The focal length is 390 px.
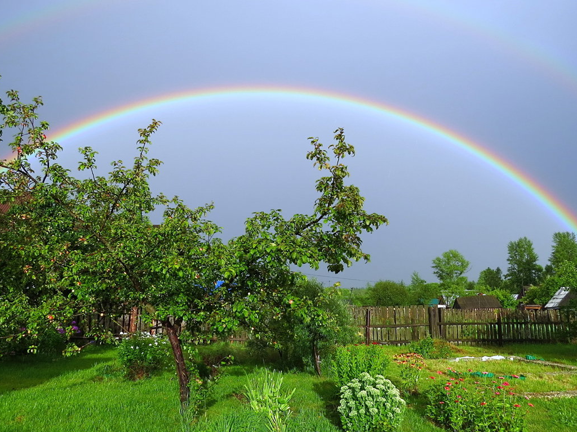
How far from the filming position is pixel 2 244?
17.0ft

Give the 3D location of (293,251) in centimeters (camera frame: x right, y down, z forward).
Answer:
(6, 40, 433)

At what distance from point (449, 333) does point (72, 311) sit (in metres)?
15.6

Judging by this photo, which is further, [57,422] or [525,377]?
[525,377]

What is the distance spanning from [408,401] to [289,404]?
7.31ft

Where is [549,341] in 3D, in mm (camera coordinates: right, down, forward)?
(11182, 5408, 16150)

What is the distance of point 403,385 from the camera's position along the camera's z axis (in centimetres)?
754

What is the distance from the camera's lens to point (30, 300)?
9466 mm

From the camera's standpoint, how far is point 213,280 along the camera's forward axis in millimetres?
5331

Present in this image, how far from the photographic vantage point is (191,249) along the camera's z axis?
490 centimetres

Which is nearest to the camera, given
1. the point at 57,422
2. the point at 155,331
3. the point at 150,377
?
the point at 57,422

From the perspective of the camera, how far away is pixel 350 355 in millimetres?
6818

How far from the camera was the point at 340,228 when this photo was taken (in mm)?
4923

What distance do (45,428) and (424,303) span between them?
53.6 meters

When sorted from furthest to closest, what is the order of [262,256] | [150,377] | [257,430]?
[150,377], [262,256], [257,430]

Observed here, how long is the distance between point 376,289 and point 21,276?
1317 inches

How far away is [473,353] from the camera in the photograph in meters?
13.9

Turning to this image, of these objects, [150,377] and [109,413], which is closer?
[109,413]

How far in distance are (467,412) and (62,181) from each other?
21.4 feet

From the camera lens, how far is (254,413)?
4.13 meters

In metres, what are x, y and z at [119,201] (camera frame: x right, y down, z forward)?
(-2.64, -0.23, 6.16)

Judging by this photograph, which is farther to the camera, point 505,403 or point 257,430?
point 505,403

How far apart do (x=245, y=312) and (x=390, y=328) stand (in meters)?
13.5
